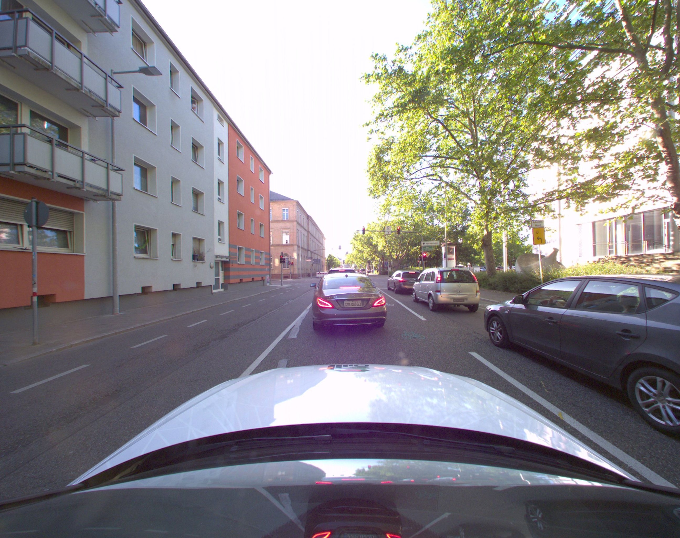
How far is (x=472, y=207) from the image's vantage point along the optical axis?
16410mm

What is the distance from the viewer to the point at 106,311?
913 centimetres

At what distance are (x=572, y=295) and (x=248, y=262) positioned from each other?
2146cm

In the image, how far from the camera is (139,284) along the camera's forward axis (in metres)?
10.4

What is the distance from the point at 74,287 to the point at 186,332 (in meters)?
4.49

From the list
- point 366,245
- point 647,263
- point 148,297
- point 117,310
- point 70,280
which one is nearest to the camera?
point 70,280

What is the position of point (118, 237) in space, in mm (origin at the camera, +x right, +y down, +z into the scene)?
(-8327, -1090, 9348)

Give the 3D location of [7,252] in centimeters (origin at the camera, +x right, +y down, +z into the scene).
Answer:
(-847, -37, 639)

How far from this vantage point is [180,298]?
13.1 m

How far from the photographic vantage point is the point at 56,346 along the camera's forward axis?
5.54m

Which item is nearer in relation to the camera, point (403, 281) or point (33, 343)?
point (33, 343)

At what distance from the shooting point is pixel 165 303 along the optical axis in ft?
39.0

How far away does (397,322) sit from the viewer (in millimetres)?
7197

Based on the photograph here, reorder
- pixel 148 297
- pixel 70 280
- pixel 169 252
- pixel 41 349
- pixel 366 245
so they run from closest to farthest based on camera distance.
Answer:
pixel 41 349 → pixel 70 280 → pixel 148 297 → pixel 169 252 → pixel 366 245

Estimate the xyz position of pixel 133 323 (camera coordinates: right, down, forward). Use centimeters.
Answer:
(-647, 170, 780)

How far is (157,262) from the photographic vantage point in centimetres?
1138

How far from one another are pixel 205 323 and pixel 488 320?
25.2 ft

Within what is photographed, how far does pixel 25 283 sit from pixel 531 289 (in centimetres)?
1186

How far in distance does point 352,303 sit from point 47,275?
8.74 metres

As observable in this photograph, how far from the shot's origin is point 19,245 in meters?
6.90

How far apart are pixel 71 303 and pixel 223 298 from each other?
6512mm

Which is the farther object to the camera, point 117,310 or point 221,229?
point 221,229
